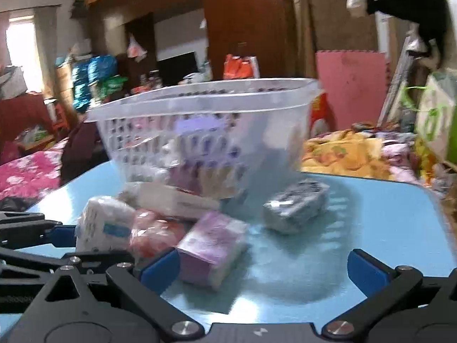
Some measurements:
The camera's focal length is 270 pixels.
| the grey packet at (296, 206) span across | 37 mm |
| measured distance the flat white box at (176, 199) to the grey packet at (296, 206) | 105 mm |
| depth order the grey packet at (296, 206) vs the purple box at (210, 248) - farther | The grey packet |
